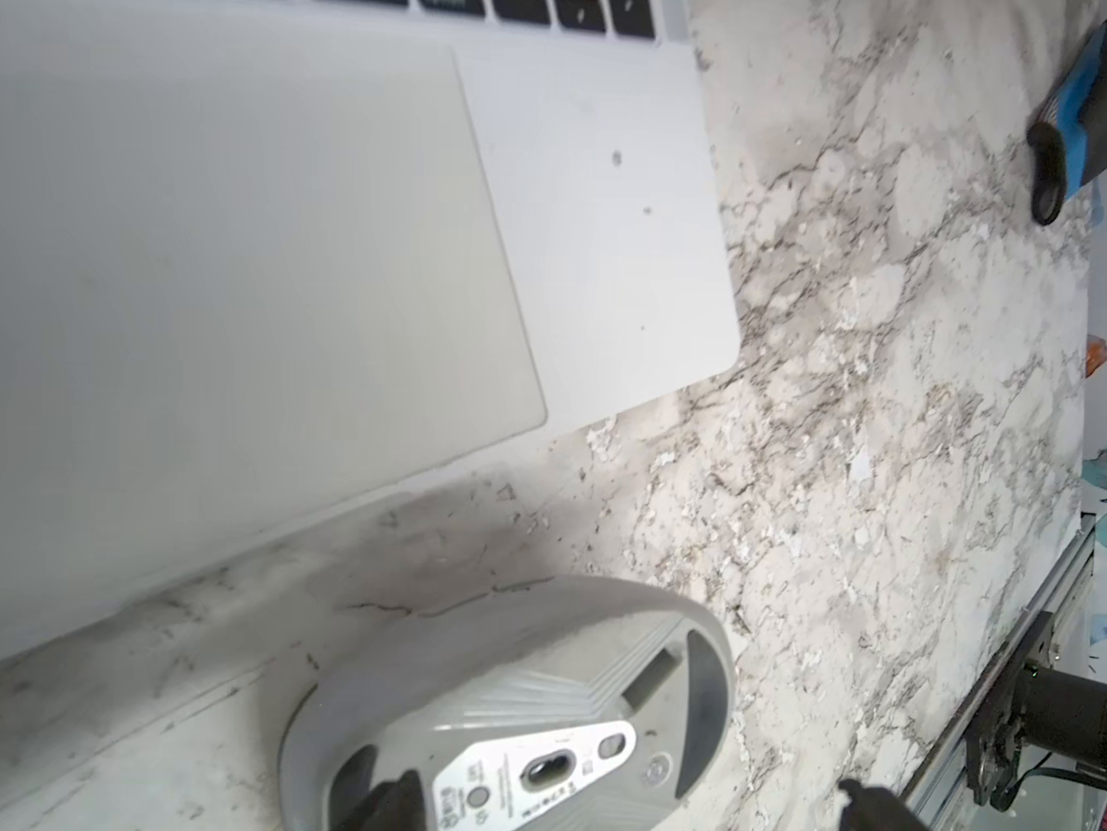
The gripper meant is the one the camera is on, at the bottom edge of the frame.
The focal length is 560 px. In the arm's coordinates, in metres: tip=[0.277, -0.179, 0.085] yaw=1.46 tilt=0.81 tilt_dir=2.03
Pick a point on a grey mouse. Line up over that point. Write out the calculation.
Grey mouse: pixel (514, 746)
Spot straight below the gripper: (541, 746)
Offset right in the image: about -0.005 m
Offset up in the image: about 0.001 m
Image right, in the arm's axes = (cos(yaw), sin(yaw)) = (cos(1.46), sin(1.46)) = (0.111, 0.994)
Image up, in the arm's axes = (-sin(yaw), cos(yaw)) = (-0.994, 0.111)
Move = offset right * image right + offset up * image up = -0.005 * (0.111, 0.994) + 0.001 * (-0.994, 0.111) = (-0.002, -0.005) m
New position = tip + move = (0.277, -0.179) + (-0.002, -0.005) = (0.275, -0.184) m
Length of the move = sqrt((-0.002)^2 + (-0.005)^2) = 0.005 m
Lined up before the move (within 0.02 m)? 0.005 < 0.02, so yes
